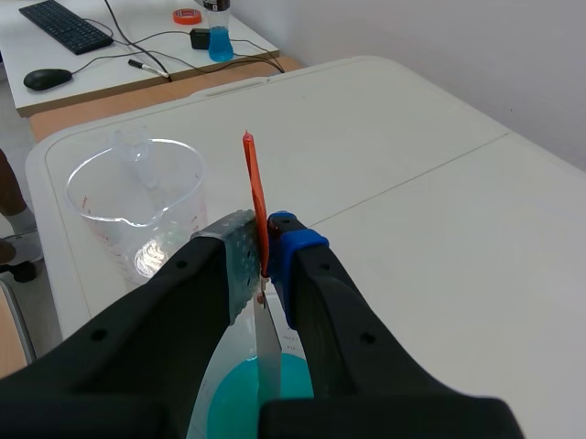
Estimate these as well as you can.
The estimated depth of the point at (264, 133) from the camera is 17.3 in.
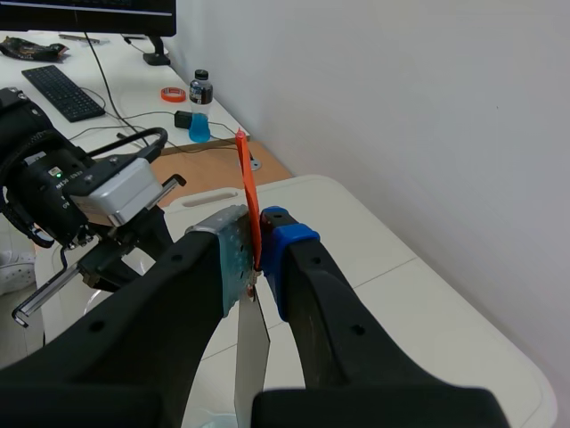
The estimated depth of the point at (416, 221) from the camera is 29.6 in.
